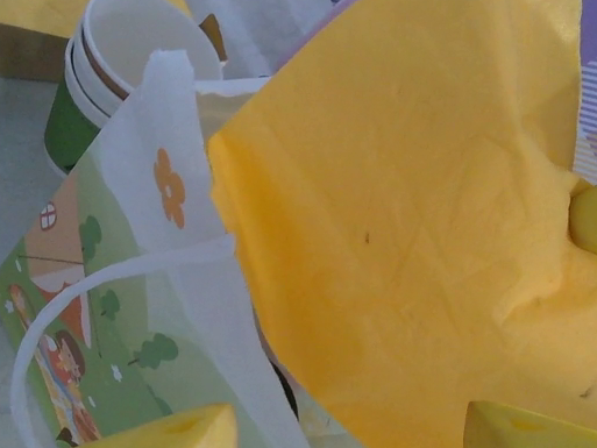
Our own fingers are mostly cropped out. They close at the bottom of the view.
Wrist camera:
Input: Can you see if the paper bag at (395, 183) is left of the fingertips?
(A) Yes
(B) No
Output: B
Input: How far does the paper bag at (395, 183) lie from the point of view of this shot?
(A) 80 mm
(B) 132 mm
Output: B
Input: In its own camera frame, must the tool tip rise or drop to point straight at the paper bag at (395, 183)?
(A) up
(B) down
Output: A
